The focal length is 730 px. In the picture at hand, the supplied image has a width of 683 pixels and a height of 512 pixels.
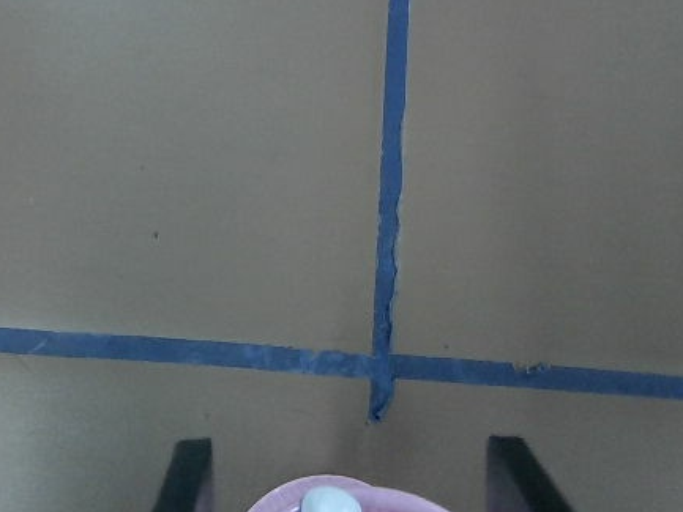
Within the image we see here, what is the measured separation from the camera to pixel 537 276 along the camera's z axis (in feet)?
1.06

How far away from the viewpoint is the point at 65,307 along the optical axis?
296 mm

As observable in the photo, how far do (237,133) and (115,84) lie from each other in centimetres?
5.9

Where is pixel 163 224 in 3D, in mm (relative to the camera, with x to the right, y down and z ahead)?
(-76, -13, 308)

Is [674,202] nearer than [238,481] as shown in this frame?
No

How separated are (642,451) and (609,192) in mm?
111

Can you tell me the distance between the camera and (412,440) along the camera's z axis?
0.30 m

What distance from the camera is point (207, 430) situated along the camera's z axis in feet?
0.96

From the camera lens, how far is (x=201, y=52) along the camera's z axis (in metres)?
0.33

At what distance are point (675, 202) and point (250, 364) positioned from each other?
0.20 m

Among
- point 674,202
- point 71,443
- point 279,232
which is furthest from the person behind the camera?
point 674,202

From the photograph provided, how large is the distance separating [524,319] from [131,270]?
16.7cm

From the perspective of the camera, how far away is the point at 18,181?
30.4 cm

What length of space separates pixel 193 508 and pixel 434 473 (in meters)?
0.19

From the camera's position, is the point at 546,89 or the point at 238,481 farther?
the point at 546,89

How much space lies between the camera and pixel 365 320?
310 mm

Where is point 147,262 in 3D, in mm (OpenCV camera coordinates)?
(-82, 3, 304)

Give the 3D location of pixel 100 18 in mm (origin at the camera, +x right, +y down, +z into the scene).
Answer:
(-111, -110, 325)

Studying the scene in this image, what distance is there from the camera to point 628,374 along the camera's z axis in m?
0.32

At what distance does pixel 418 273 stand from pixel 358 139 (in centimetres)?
6.6

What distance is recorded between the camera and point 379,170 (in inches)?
12.81

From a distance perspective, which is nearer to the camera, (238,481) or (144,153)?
(238,481)

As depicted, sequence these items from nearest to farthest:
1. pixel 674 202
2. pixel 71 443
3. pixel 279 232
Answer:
1. pixel 71 443
2. pixel 279 232
3. pixel 674 202
